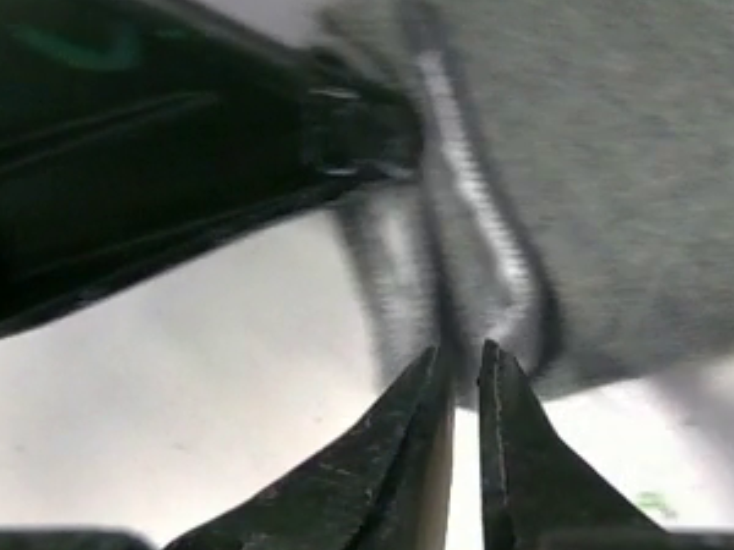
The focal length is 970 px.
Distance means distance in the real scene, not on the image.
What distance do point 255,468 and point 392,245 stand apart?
0.076m

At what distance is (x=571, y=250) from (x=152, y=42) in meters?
0.076

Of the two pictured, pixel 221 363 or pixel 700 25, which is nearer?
pixel 700 25

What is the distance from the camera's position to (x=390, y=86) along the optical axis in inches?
7.09

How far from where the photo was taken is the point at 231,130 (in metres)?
0.163

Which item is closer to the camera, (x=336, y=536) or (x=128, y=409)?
(x=336, y=536)

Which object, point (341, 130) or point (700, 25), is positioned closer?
point (700, 25)

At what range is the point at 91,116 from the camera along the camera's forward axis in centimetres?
15.7

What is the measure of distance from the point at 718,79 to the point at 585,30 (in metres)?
0.024

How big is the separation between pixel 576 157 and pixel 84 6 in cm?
8.1

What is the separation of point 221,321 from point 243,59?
0.291ft

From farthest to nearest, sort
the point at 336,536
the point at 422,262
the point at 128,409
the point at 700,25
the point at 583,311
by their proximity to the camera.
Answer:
the point at 128,409 > the point at 422,262 > the point at 583,311 > the point at 700,25 > the point at 336,536

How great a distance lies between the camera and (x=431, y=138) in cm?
17.8

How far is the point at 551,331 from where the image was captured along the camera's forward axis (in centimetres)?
16.8

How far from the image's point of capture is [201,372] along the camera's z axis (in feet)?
0.791

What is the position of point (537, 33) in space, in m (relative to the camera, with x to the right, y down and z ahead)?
(0.029, -0.041, 0.161)

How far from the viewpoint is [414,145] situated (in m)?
0.176

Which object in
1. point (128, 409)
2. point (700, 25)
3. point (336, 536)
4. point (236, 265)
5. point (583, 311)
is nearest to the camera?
point (336, 536)

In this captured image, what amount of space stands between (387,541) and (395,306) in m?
0.099

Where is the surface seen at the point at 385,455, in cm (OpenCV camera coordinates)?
(0.2, 1.9, 10.1)

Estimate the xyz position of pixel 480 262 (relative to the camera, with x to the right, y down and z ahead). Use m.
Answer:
(0.021, -0.002, 0.175)

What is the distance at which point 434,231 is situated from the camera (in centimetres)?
18.2

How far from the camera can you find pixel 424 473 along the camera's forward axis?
12.3cm
